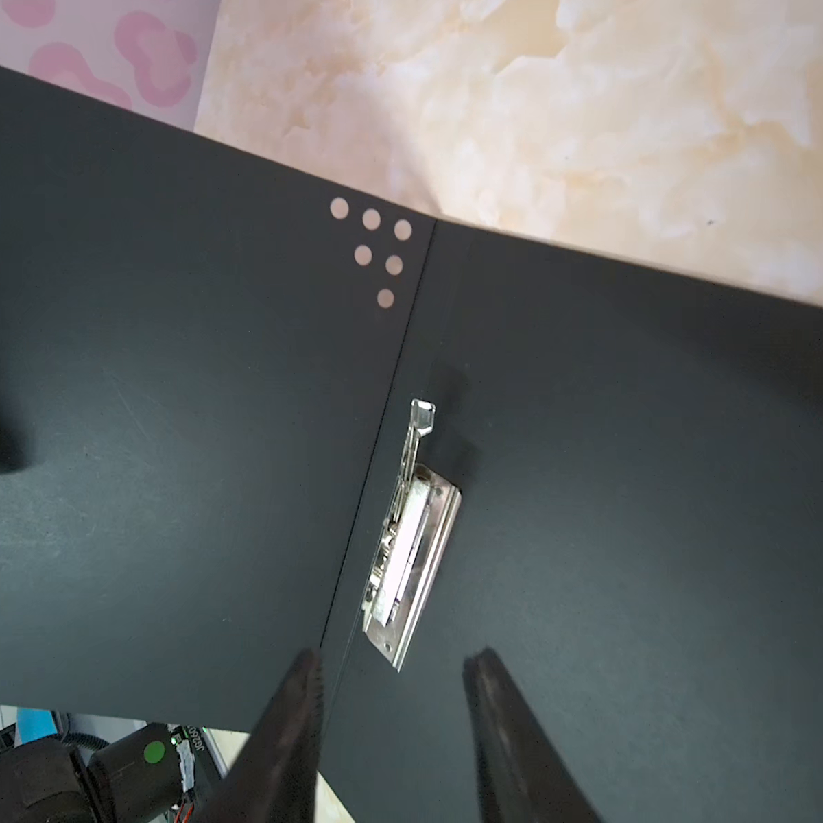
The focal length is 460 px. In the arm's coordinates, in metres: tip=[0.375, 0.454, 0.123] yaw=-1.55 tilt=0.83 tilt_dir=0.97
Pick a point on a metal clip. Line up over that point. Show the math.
Metal clip: at (426, 498)
Spot straight below the gripper: (578, 543)
Offset right in the image ≈ -0.072 m
Offset up in the image ≈ 0.007 m
Image right, in the arm's axes = (cos(yaw), sin(yaw)) = (cos(-1.55), sin(-1.55)) = (0.021, -1.000)
Image up, in the arm's axes = (-sin(yaw), cos(yaw)) = (1.000, 0.021)
Move = offset right × image right + offset up × image up = -0.072 × (0.021, -1.000) + 0.007 × (1.000, 0.021) = (0.005, 0.072) m
New position = tip + move = (0.375, 0.454) + (0.005, 0.072) = (0.380, 0.526) m
Length of the move = √(0.005² + 0.072²) = 0.072 m
Lined up before the move (within 0.02 m)? 0.072 ≥ 0.02, so no
